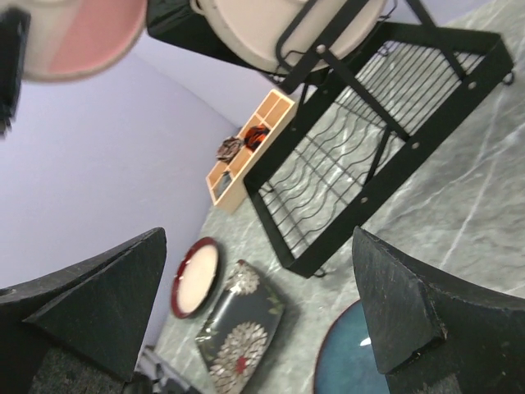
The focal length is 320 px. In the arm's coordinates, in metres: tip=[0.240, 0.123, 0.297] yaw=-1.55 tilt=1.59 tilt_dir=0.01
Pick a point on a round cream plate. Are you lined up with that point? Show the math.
Round cream plate: at (250, 26)
Going straight down, the gripper lands at: (500, 357)
Gap right in the picture ≈ -0.008 m
Gap up in the picture ≈ 0.234 m
Picture right, in the arm's axes = (cos(yaw), sin(yaw)) = (cos(-1.55), sin(-1.55)) = (0.021, -1.000)
Picture up, in the arm's axes = (-sin(yaw), cos(yaw)) = (1.000, 0.021)
Move = gap right × picture right + gap up × picture up = -0.008 × (0.021, -1.000) + 0.234 × (1.000, 0.021) = (0.234, 0.013) m
New position = tip + move = (0.240, 0.123) + (0.234, 0.013) = (0.474, 0.136) m
Length of the move = √(0.234² + 0.013²) = 0.234 m
Lined up (within 0.02 m)? 0.234 ≥ 0.02, so no
